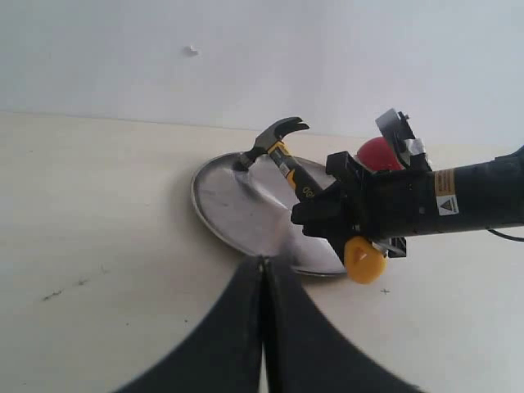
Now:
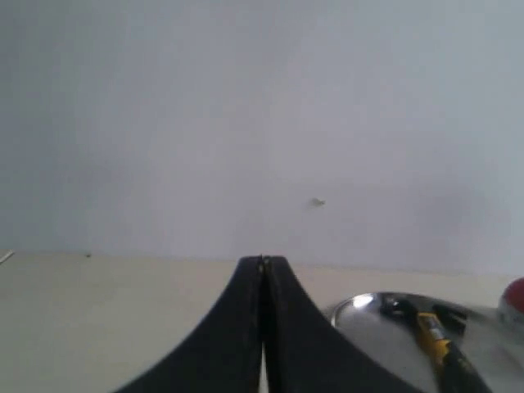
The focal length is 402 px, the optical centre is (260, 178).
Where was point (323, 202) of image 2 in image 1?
[196, 52]
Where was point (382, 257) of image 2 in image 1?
[256, 117]
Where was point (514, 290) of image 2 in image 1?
[369, 149]
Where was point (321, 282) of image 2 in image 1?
[191, 139]
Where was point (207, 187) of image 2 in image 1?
[48, 18]
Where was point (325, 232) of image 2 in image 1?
[198, 87]
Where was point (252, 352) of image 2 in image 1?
on the gripper
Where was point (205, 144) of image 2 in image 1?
out of view
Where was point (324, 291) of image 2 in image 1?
[194, 148]
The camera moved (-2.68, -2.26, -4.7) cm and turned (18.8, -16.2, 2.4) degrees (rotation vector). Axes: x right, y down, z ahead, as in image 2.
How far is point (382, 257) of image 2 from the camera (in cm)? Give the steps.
In image 1: (256, 117)
Lens distortion: small
Corrected for the turn = (256, 117) rotated by (-18.8, 16.2, -2.4) degrees = (374, 249)
Shift in x = 374 - 382 = -8 px, too small to triangulate
Estimated depth: about 72.0 cm
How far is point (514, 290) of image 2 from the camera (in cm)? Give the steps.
In image 1: (369, 149)
Lens distortion: small
Corrected for the turn = (369, 149) rotated by (-18.8, 16.2, -2.4) degrees = (513, 281)
Shift in y = 281 - 290 = -9 px, too small to triangulate
Estimated depth: about 57.8 cm
